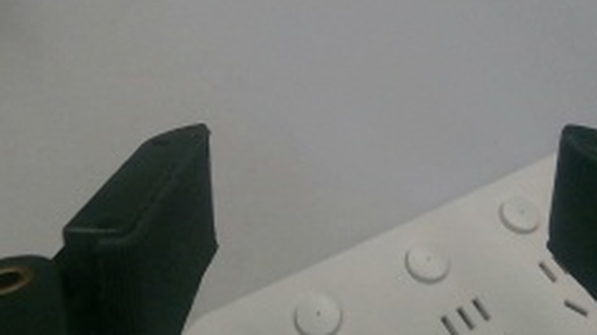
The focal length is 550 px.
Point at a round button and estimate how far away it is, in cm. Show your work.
Location: (316, 316)
Opposite edges: (295, 317), (341, 317)
Size in pixels = 341 - 295 = 46 px
True size ≈ 1.4 cm
Depth = focal length · true size / size in pixels = 550 · 1.4 / 46 = 16.7 cm
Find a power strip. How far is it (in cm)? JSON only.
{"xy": [426, 328], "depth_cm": 17.4}
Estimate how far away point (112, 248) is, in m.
0.065
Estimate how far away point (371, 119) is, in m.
0.276
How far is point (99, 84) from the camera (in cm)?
27.9
